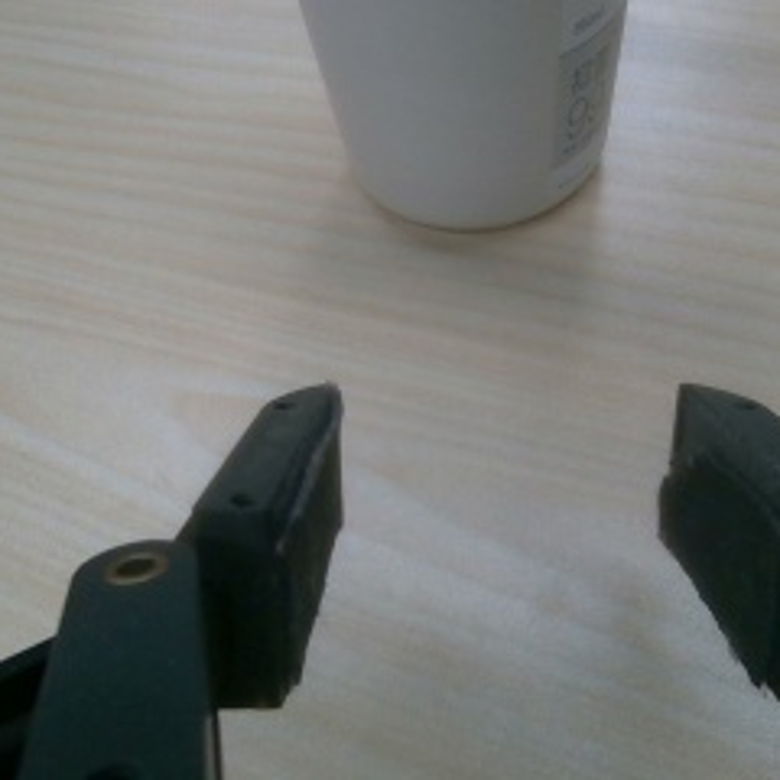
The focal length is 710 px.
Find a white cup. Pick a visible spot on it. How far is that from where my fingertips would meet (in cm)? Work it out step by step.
Where the fingertips would meet: at (497, 432), depth ≈ 11.2 cm
White cup: at (469, 79), depth ≈ 14.2 cm
Forward = object depth − fingertip depth = 14.2 − 11.2 = 3.0 cm
Right of the fingertips ≈ -0.3 cm
Down from the fingertips ≈ -6.9 cm
Total distance = √(forward² + right² + down²) = √(3.0² + (-0.3)² + (-6.9)²) = 7.5 cm
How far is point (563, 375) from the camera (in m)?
0.160
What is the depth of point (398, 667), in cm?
13.1
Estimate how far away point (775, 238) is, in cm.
17.3
